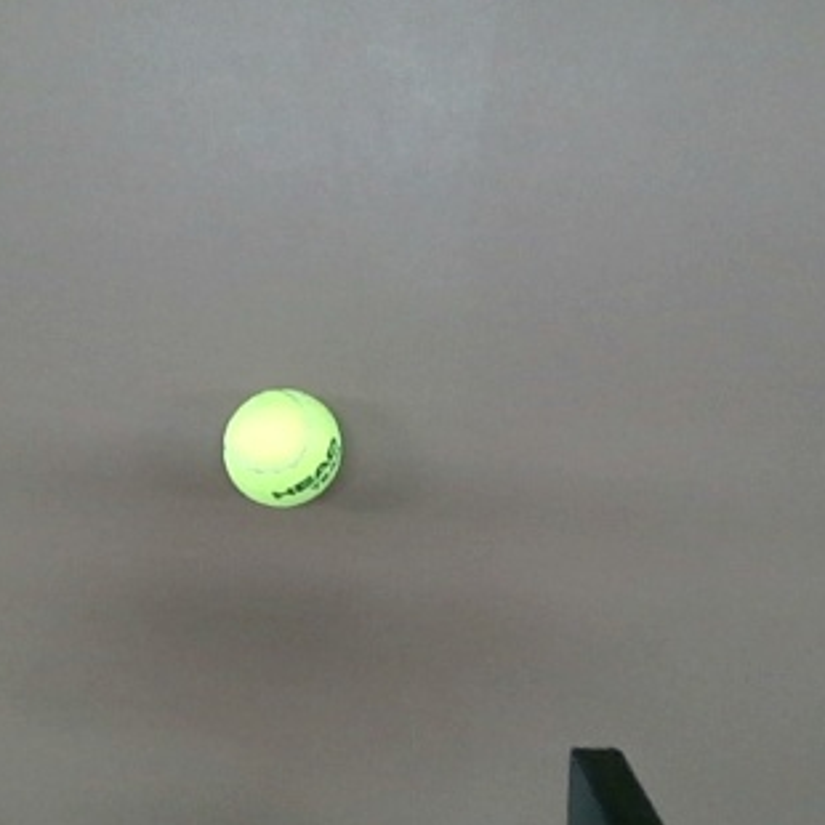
Input: Before I do anything, I need to know how wide the tennis ball is. Report lengths in centimeters. Number only.
Output: 6.6
Input: Please tell me the depth of the tennis ball as seen from the camera. Report lengths in centimeters. Number only.
Output: 56.2
